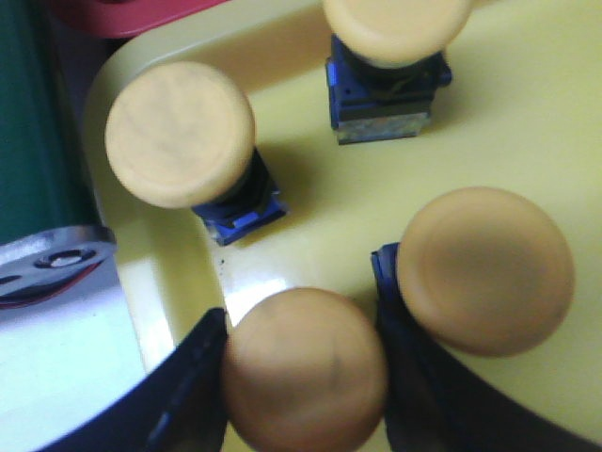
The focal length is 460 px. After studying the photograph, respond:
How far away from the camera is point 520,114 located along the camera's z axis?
0.19 metres

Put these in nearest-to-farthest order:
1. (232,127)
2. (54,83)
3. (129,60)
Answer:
(232,127)
(54,83)
(129,60)

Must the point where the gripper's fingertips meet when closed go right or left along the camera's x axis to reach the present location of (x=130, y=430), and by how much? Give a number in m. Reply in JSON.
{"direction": "left", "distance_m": 0.026}

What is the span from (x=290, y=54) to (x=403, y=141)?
2.34 inches

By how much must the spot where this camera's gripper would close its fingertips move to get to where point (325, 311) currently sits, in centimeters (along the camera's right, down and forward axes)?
(0.4, -1.2, -2.0)

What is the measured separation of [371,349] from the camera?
0.311 feet

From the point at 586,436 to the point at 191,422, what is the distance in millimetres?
153

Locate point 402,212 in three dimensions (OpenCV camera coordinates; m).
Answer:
(0.039, -0.002, 0.185)

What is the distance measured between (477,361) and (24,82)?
176mm

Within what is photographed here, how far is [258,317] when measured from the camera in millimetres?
99

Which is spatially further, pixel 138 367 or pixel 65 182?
pixel 138 367

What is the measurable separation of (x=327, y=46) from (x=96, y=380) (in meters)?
0.16

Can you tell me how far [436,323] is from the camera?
9.9 cm

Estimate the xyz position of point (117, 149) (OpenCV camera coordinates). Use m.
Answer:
(-0.048, -0.017, 0.118)

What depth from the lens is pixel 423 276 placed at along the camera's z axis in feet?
0.33

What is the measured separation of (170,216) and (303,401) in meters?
0.10

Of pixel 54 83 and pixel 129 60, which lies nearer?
pixel 54 83

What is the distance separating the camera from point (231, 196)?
148mm

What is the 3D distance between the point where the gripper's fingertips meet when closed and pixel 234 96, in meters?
0.07

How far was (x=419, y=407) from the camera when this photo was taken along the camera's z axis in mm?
80

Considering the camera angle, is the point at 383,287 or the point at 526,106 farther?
the point at 526,106

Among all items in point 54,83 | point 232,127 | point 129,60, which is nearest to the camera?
point 232,127

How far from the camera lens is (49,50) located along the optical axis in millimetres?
144

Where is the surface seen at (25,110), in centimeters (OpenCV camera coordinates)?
(-7.9, -3.0, 13.3)

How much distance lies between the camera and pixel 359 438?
0.09 m

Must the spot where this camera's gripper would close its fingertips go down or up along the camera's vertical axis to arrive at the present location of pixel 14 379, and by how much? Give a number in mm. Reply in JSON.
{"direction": "down", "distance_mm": 33}

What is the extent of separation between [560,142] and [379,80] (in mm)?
90
